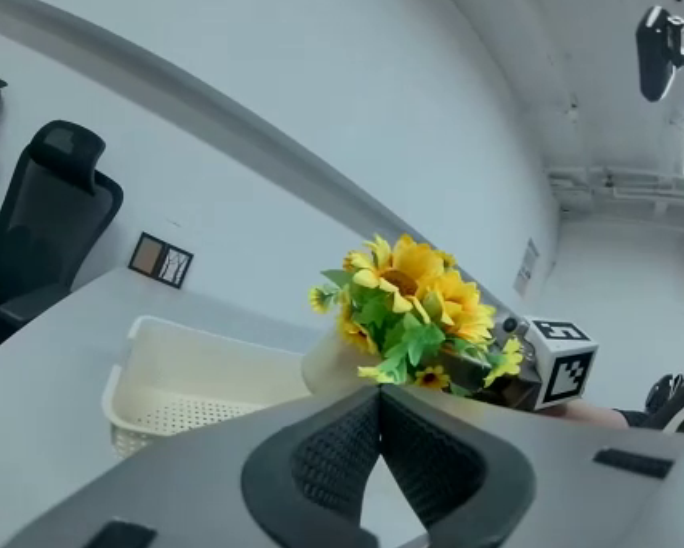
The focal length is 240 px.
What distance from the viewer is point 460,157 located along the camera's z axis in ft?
4.149

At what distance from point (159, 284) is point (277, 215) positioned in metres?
0.564

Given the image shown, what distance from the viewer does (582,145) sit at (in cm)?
133.5

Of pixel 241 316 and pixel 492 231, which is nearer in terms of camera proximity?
pixel 241 316

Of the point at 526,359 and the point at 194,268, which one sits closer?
the point at 526,359

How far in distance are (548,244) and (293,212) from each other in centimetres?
279.0

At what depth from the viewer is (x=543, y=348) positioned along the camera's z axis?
6.55 inches

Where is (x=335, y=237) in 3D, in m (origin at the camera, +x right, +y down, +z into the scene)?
(-0.033, -0.177, 1.179)

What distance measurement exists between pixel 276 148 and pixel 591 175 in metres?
2.748

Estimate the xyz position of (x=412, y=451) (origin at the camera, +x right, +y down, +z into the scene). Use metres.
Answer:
(0.026, 0.070, 0.080)

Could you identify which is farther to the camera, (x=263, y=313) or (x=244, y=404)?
(x=263, y=313)

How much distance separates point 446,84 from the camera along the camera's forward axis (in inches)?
43.48

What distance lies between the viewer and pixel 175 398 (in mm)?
394

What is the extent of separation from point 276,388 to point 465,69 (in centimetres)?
192.7

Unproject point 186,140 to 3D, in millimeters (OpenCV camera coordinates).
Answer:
(-615, -508, 804)

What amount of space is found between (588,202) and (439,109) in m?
2.333

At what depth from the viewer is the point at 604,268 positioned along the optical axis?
1.719 metres

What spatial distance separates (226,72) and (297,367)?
3.204 ft

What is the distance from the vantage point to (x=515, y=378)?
169mm

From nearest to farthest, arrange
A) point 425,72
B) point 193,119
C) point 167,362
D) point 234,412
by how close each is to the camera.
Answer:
point 167,362, point 234,412, point 193,119, point 425,72

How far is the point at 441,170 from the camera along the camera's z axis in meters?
1.213

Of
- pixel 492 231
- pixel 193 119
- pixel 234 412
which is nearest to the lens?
pixel 234 412

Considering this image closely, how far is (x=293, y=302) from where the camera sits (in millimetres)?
1155
